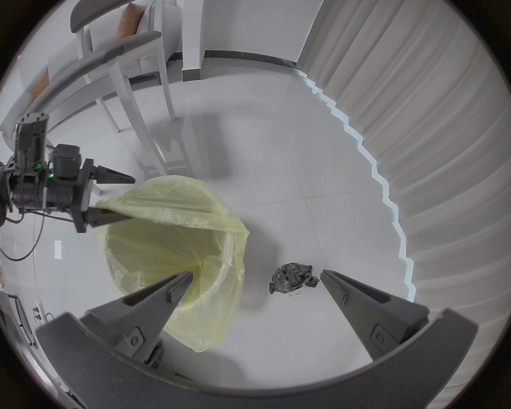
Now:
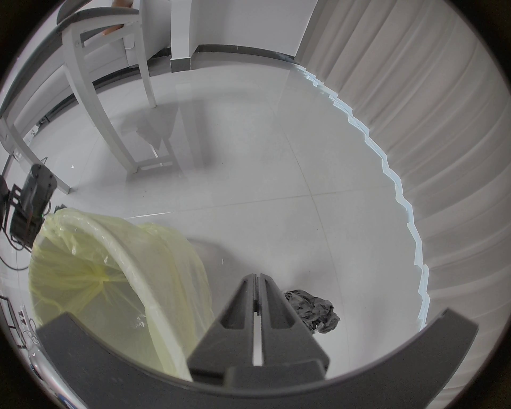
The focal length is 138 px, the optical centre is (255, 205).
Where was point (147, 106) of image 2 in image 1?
[167, 118]
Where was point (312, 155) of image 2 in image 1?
[307, 165]
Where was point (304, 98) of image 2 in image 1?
[303, 108]
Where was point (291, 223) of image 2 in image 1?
[288, 220]
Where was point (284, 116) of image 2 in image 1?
[285, 129]
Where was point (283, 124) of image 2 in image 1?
[283, 137]
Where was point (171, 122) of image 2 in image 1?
[190, 135]
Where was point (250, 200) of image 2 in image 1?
[257, 203]
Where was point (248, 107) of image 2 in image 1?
[254, 121]
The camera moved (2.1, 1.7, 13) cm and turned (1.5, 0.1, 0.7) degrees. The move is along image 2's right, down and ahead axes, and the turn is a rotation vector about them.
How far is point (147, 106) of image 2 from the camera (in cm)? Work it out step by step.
Match in image 1: (167, 118)
Lens distortion: too large to triangulate
Estimated depth ≈ 44.9 cm
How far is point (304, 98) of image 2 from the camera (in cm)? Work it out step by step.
Match in image 1: (303, 108)
Lens distortion: too large to triangulate
Estimated depth ≈ 73.4 cm
